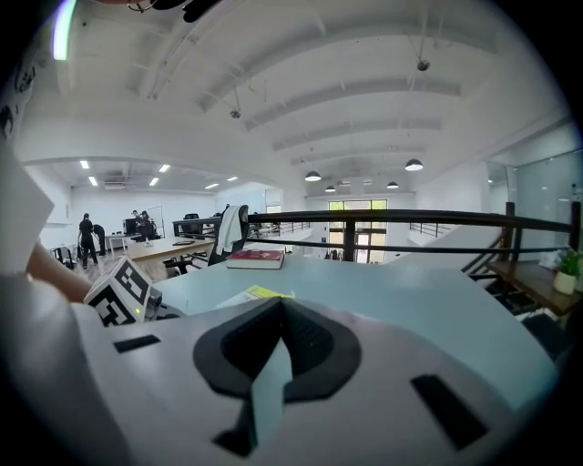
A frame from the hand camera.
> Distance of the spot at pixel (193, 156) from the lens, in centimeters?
253.9
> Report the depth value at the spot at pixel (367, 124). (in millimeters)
3130
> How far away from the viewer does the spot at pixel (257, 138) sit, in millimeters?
4002
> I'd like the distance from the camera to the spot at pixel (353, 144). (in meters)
4.150
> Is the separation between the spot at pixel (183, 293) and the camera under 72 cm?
Yep
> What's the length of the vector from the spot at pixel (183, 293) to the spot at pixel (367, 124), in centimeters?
522.2
